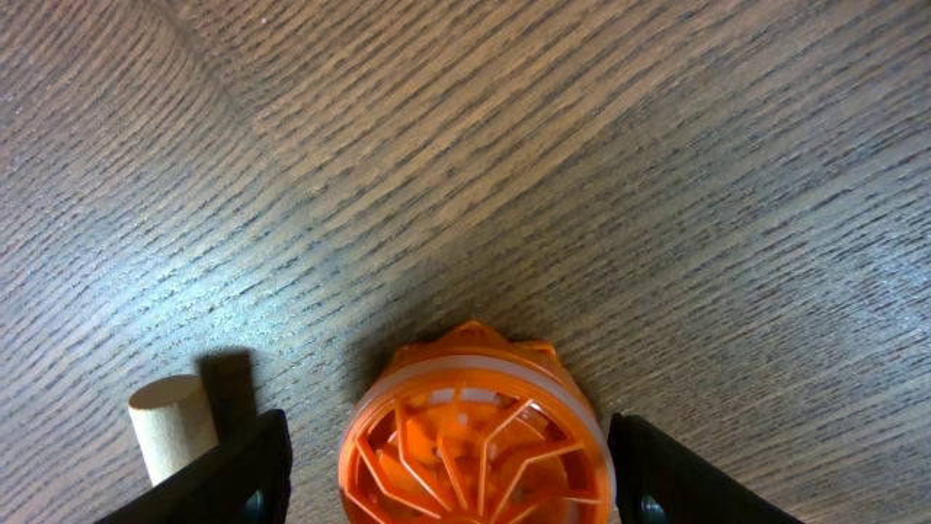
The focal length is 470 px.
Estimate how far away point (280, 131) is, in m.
0.099
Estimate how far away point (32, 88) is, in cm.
10.5
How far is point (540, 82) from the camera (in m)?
0.090
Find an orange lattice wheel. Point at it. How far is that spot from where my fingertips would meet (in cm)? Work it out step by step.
Where the fingertips would meet: pixel (460, 434), depth ≈ 9.5 cm
Orange lattice wheel: pixel (476, 449), depth ≈ 8.3 cm
Ahead = object depth - fingertip depth = 8.3 - 9.5 = -1.2 cm
Right of the fingertips ≈ 0.3 cm
Down from the fingertips ≈ -0.2 cm
Straight-line distance = sqrt(ahead^2 + right^2 + down^2) = sqrt((-1.2)^2 + 0.3^2 + (-0.2)^2) = 1.3 cm
